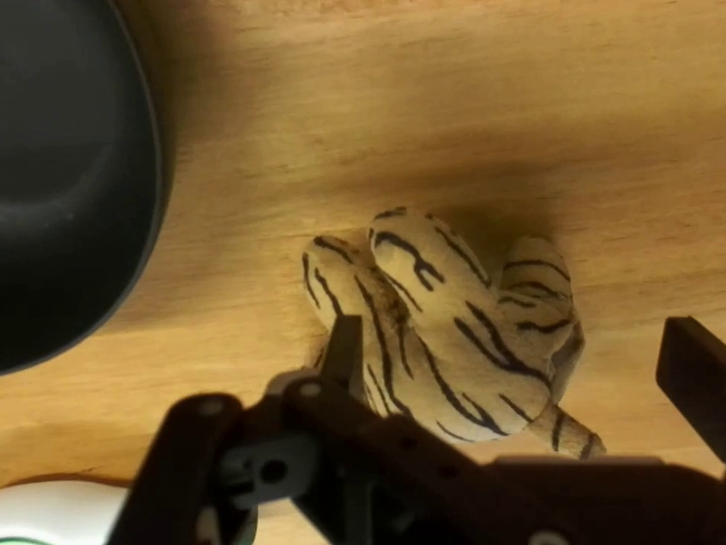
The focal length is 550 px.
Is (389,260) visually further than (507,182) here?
No

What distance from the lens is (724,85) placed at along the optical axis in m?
0.205

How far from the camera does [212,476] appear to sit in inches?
3.69

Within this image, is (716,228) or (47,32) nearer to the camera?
(47,32)

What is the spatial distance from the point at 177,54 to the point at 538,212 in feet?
0.504

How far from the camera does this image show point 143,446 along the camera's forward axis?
29.5 cm

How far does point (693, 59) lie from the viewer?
0.661ft

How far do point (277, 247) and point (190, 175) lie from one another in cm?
4.5

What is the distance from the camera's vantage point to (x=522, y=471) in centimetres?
9.1

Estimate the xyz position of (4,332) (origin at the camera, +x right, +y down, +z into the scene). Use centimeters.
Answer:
(-12.6, 2.1, 20.6)

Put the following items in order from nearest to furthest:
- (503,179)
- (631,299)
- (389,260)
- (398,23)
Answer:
(389,260) < (398,23) < (503,179) < (631,299)

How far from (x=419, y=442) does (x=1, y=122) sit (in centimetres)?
21.2

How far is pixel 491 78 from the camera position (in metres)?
0.207

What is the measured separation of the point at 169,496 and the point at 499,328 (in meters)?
0.114

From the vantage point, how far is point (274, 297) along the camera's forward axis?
0.253m

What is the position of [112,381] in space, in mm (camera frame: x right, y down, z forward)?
(-120, 53, 277)

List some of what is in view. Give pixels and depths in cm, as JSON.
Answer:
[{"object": "bowl", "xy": [24, 288], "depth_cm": 22.2}, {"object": "toy", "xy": [459, 348], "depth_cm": 17.4}]

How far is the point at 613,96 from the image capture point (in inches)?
8.21
